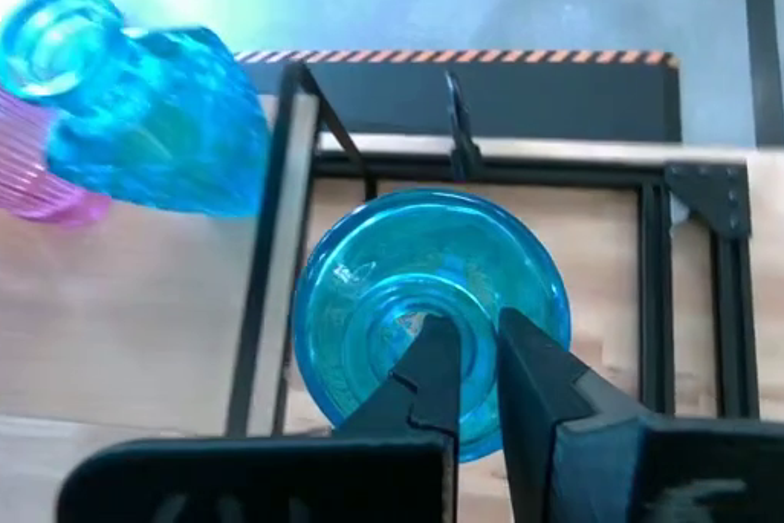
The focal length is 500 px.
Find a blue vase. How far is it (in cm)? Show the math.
Location: (158, 138)
Edge pixels: (103, 193), (160, 31)
Span in the image = sqrt((160 - 103)^2 + (193 - 31)^2) = 172 px
Actual span ≈ 7.1 cm
Depth = focal length * actual span / span in the image = 500 * 7.1 / 172 = 20.6 cm
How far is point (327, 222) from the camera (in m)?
0.43
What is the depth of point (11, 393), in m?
0.27
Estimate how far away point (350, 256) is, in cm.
11.3
